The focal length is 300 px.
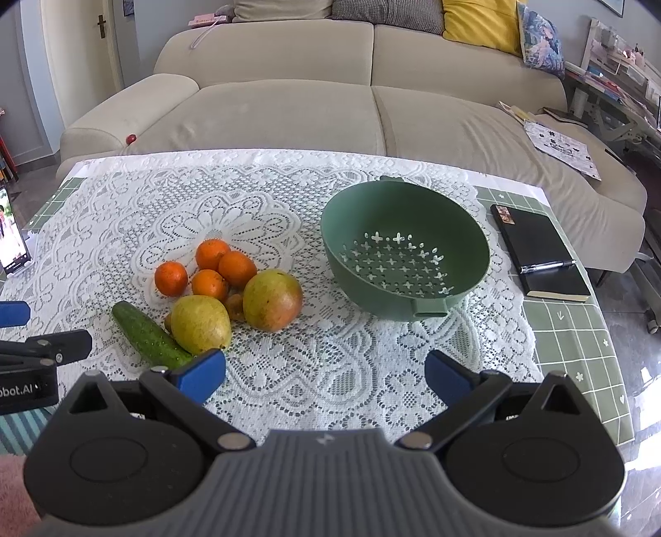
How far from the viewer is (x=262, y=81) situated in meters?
1.019

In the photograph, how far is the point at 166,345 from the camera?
0.281 m

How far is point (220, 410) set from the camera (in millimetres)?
278

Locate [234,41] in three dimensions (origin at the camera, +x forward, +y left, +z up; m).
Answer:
(0.996, 0.389, 1.010)

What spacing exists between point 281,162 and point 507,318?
1.606ft

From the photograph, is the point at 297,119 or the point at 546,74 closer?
the point at 297,119

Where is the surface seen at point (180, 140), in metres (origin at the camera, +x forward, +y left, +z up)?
(0.687, 0.377, 0.359)

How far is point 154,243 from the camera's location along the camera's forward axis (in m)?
0.428

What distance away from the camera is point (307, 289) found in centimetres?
38.2

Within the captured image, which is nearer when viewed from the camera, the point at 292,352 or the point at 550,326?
the point at 292,352

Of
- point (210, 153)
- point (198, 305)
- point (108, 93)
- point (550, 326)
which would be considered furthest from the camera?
point (108, 93)

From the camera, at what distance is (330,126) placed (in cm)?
73.1

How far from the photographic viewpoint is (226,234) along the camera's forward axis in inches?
17.37

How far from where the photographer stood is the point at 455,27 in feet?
2.977

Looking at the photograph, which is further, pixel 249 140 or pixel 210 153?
pixel 249 140

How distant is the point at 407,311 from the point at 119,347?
1.104 feet

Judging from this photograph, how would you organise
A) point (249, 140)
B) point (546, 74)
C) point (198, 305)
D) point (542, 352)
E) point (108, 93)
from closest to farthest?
point (198, 305)
point (542, 352)
point (249, 140)
point (546, 74)
point (108, 93)

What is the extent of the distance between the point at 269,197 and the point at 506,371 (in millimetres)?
441

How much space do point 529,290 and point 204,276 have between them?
1.426 ft

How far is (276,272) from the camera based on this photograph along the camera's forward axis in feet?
1.059

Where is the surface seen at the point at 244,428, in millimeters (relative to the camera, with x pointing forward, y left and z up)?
(269, 78, -145)

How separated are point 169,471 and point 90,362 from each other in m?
0.368

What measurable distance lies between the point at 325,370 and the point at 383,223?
0.227m
